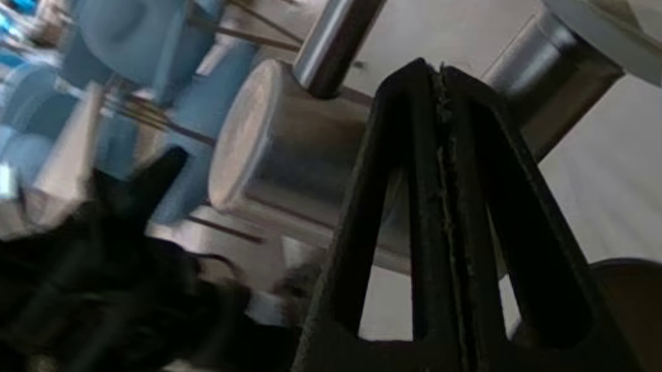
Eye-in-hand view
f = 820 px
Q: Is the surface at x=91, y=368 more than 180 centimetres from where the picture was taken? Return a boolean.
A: false
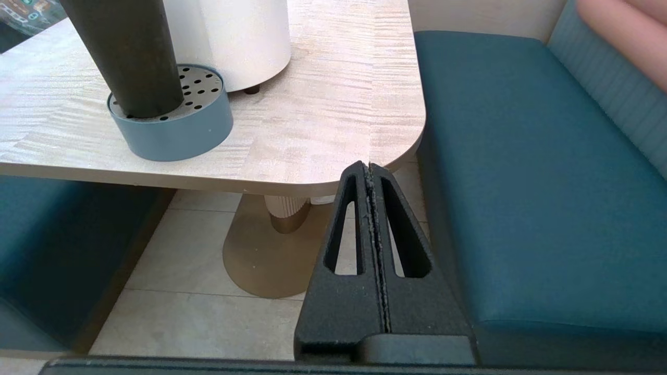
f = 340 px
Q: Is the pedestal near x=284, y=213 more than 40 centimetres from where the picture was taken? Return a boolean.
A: true
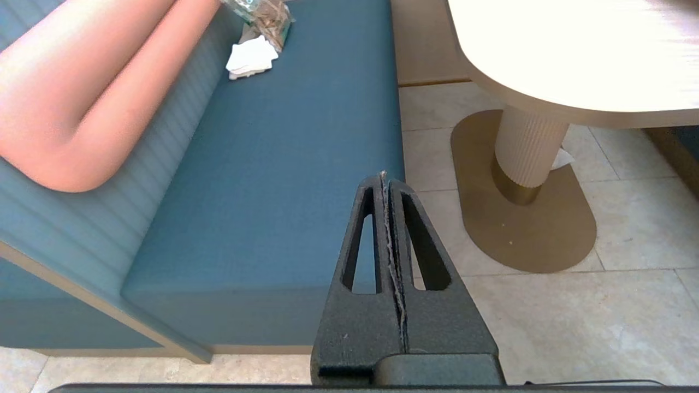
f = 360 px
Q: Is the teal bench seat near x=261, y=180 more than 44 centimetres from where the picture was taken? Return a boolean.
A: true
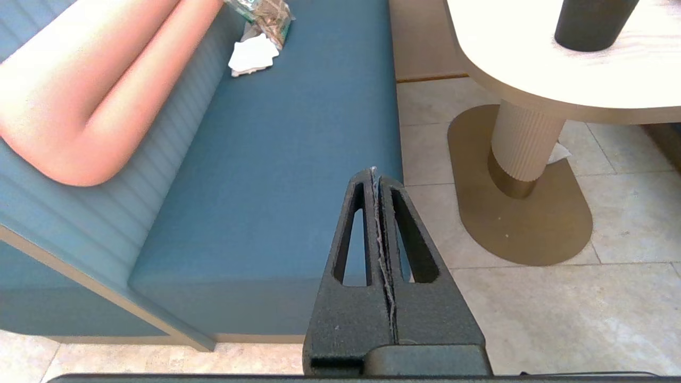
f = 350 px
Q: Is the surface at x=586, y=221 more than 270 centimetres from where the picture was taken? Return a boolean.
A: false
